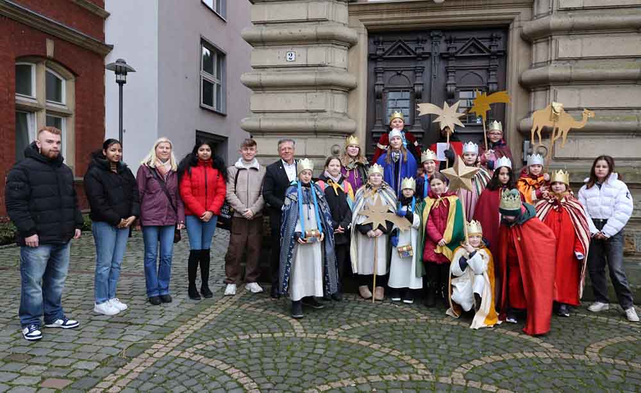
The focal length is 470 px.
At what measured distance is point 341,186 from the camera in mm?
5926

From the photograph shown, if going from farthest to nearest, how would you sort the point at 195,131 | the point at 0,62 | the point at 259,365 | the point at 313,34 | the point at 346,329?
the point at 195,131
the point at 0,62
the point at 313,34
the point at 346,329
the point at 259,365

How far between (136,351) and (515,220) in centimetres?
396

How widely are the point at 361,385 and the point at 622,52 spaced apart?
5999 millimetres

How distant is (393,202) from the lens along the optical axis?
19.2 ft

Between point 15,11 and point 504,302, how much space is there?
11.3 meters

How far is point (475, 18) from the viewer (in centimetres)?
730

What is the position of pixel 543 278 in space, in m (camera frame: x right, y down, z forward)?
(2.30, 0.84, 4.84)

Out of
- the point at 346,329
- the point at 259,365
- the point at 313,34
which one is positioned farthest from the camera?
the point at 313,34

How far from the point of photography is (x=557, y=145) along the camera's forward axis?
6754 millimetres

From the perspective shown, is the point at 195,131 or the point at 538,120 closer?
the point at 538,120

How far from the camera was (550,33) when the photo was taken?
6750 mm

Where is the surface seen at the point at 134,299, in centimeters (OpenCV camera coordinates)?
(-229, 128, 582)

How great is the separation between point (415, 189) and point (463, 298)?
1.48 metres

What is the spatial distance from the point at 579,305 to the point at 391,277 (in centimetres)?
232

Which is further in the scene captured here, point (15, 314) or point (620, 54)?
point (620, 54)

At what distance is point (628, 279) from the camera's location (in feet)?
19.0

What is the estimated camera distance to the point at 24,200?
4.32m

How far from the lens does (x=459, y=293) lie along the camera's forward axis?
17.0 ft

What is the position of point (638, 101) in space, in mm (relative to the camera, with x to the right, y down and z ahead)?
(4450, -1329, 6598)

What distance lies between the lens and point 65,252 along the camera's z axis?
4723 millimetres

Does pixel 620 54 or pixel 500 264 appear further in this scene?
pixel 620 54

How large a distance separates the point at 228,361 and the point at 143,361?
0.72 metres
